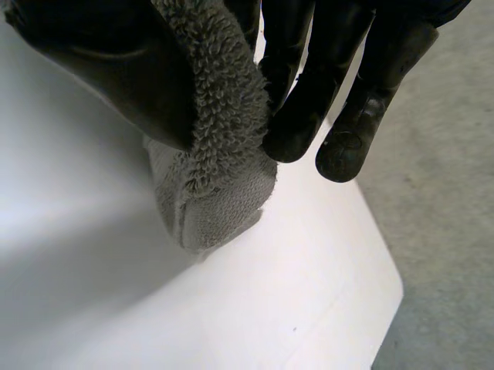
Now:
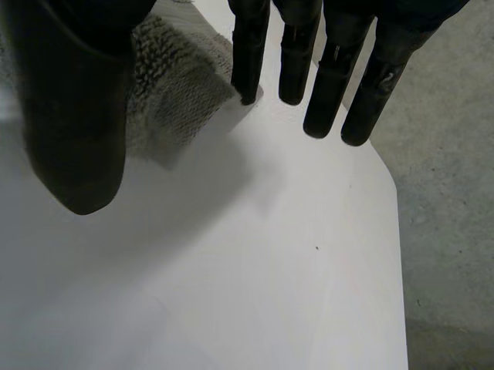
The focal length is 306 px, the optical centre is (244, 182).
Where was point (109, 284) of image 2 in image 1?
[191, 321]
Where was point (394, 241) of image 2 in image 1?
[374, 341]
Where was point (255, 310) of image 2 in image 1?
[245, 351]
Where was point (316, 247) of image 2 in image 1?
[294, 329]
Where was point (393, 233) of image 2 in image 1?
[376, 335]
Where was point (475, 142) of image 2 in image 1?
[477, 280]
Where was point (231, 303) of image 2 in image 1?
[234, 343]
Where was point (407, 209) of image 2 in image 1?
[413, 316]
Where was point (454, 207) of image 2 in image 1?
[455, 329]
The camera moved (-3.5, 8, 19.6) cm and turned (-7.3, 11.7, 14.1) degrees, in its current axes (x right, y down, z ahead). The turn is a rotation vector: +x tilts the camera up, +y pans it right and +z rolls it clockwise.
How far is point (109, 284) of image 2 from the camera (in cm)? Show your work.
Same point in image 1: (191, 321)
Lens distortion: small
Without the rotation = (191, 321) rotated by (7.3, -11.7, -14.1) degrees = (160, 298)
Disparity in x = 160 - 109 = 51 px
Pixels from centre = 160 - 244 = -84 px
Depth = (focal length · move right - pixels from centre · move ahead) / disparity = (306 · (-3.5) - (-84) · 19.6) / 51 = (-1071 - (-1646.4)) / 51 = 575.4 / 51 = 11.3 cm
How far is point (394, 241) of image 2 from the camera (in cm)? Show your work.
Same point in image 1: (374, 341)
Lens distortion: small
Without the rotation = (374, 341) rotated by (7.3, -11.7, -14.1) degrees = (327, 261)
Disparity in x = 327 - 394 = -67 px
Pixels from centre = 327 - 244 = 83 px
Depth = (focal length · move right - pixels from centre · move ahead) / disparity = (306 · (-3.5) - 83 · 19.6) / (-67) = (-1071 - 1626.8) / (-67) = -2697.8 / (-67) = 40.3 cm
